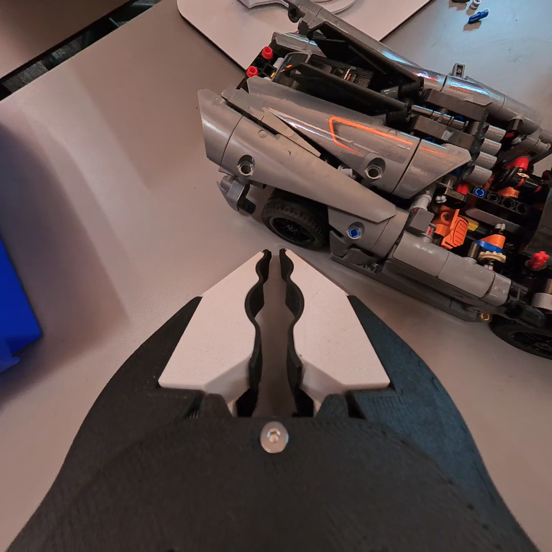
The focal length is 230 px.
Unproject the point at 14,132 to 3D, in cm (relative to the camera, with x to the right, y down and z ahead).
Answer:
(-21.0, -11.6, 18.6)

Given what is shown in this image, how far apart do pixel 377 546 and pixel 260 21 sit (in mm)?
322

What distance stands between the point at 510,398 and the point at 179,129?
0.985 ft

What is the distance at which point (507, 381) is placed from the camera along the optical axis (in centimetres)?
14.7

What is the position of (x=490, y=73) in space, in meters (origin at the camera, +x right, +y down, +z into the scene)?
(0.185, -0.174, 0.199)

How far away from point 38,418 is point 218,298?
0.504ft

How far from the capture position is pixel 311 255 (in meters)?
0.165

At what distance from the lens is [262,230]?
16.9 cm

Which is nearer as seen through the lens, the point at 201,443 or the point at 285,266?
the point at 201,443

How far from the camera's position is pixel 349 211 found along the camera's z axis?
0.369 feet

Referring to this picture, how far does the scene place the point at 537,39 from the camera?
207mm

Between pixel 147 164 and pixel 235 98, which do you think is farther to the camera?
pixel 147 164

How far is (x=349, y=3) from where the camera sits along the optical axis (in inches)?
8.08

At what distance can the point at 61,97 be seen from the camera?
19.4cm

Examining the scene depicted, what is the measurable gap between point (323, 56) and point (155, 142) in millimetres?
139

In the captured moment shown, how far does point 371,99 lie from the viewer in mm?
102

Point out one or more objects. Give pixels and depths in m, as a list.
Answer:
- white mat (227, 33): 0.204 m
- partly built grey Lego car (343, 155): 0.109 m
- blue bin (15, 298): 0.147 m

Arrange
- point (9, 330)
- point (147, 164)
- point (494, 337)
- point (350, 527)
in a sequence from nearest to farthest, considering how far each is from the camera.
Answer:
1. point (350, 527)
2. point (9, 330)
3. point (494, 337)
4. point (147, 164)
